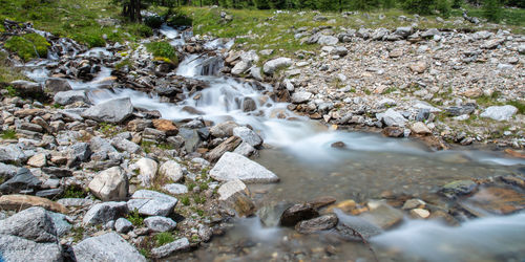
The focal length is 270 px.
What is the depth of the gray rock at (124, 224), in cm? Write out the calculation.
Endpoints: (114, 225), (133, 225)
True span ≈ 28.3 cm
Apparent span = 133 − 114 = 19 px
Depth = focal length × true span ÷ apparent span = 270 × 28.3 ÷ 19 = 402.2 cm
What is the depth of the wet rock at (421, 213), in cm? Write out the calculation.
Endpoints: (410, 210), (430, 215)
True span ≈ 38.1 cm
Apparent span = √((430 − 410)² + (215 − 210)²) = 21 px
Depth = focal length × true span ÷ apparent span = 270 × 38.1 ÷ 21 = 489.9 cm
